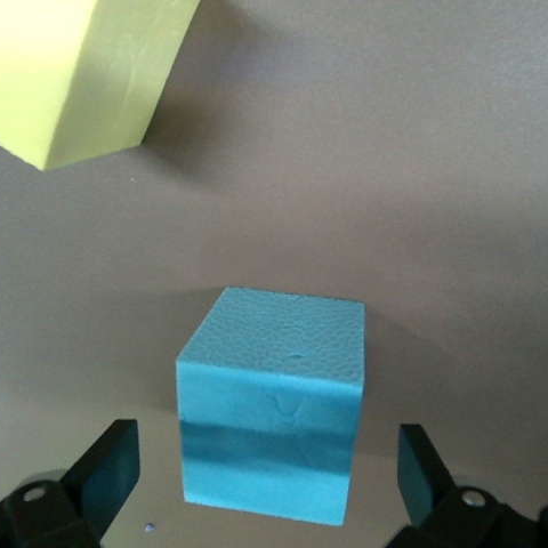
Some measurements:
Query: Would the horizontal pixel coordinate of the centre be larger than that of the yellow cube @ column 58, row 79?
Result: yes
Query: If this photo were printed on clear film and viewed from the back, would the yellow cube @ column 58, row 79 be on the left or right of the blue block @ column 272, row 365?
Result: right
